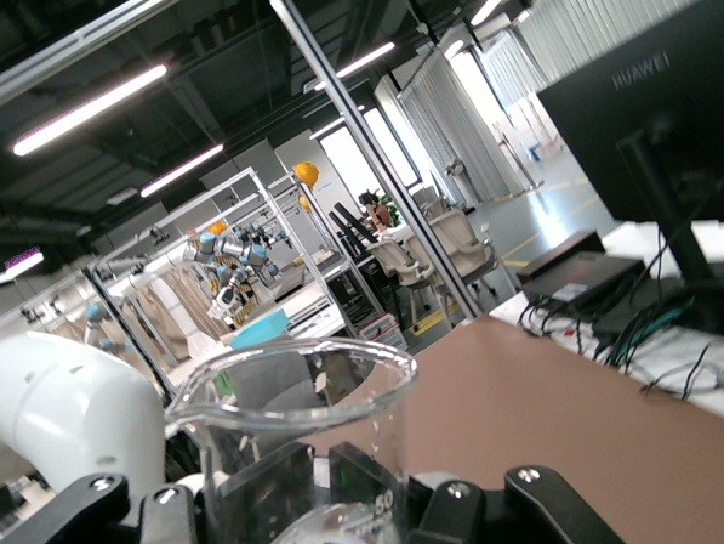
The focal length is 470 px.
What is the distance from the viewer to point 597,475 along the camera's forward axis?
0.592 meters

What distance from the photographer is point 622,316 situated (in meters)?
0.848

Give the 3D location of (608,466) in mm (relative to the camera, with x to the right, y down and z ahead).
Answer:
(313, 247, 594)

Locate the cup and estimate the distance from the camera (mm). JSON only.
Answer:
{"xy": [294, 430], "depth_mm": 89}

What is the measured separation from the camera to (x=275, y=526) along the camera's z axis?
0.294 feet

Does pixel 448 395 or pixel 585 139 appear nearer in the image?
pixel 585 139

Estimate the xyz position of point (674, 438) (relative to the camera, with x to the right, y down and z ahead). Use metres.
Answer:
(0.385, 0.206, 0.576)

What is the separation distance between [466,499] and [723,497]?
541mm

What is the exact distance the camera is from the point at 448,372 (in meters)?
1.108

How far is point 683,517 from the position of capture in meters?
0.485

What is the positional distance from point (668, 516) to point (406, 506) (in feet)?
1.758

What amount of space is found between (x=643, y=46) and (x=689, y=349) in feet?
1.474

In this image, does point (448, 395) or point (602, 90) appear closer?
point (602, 90)

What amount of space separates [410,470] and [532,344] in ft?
1.246

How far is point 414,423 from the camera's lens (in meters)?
0.979

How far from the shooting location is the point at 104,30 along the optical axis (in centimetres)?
113.2

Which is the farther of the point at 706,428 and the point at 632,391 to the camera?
the point at 632,391

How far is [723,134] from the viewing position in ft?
2.055
